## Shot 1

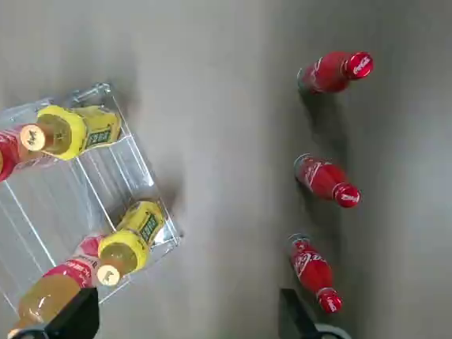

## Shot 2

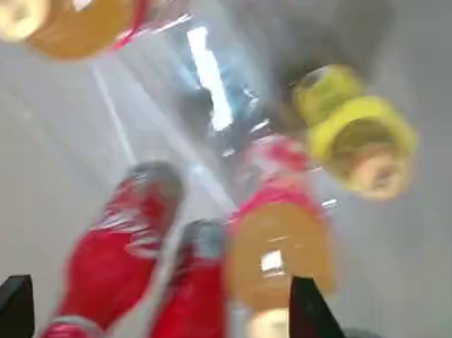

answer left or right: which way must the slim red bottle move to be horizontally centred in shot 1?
Left.
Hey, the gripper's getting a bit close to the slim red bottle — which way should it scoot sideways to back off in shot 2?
Right.
